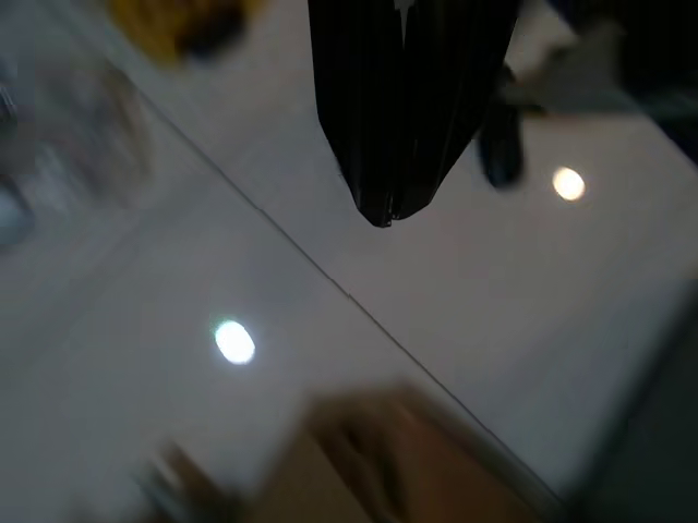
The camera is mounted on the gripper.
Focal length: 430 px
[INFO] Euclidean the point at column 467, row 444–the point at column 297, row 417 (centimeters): 23.9
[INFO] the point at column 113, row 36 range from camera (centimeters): 54.9
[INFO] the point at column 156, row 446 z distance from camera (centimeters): 52.2
